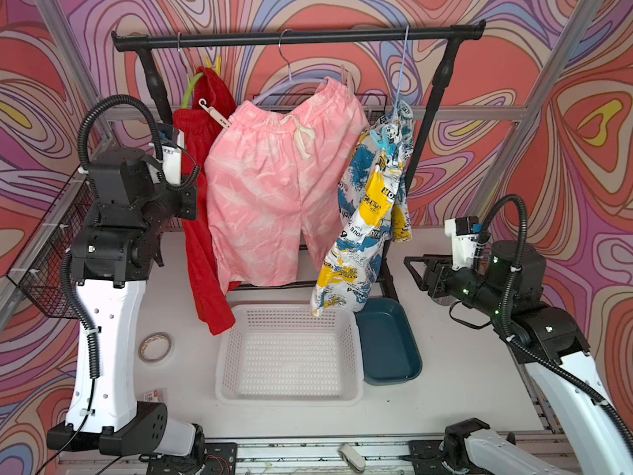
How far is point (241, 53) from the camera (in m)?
0.822
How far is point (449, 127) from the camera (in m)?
0.976
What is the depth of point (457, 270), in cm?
56.1
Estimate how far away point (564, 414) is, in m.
0.390
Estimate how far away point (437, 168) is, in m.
1.080
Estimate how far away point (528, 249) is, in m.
0.465
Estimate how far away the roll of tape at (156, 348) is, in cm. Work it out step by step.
Opposite edges: (145, 359), (168, 336)
Physical span ≈ 8.8 cm
Span in the image = √((168 - 145)² + (359 - 336)²) = 33 px
Focal length ≈ 320 px
Depth = focal length · physical span / span in the image = 320 · 8.8 / 33 = 85.3 cm
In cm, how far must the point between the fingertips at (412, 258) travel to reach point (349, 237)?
14.7
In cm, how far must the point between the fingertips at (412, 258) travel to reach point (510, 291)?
22.0
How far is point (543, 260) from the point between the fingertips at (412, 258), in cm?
23.9
